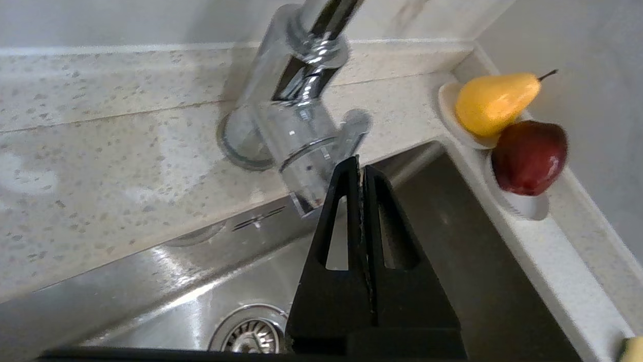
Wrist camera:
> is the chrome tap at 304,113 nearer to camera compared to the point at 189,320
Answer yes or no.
yes
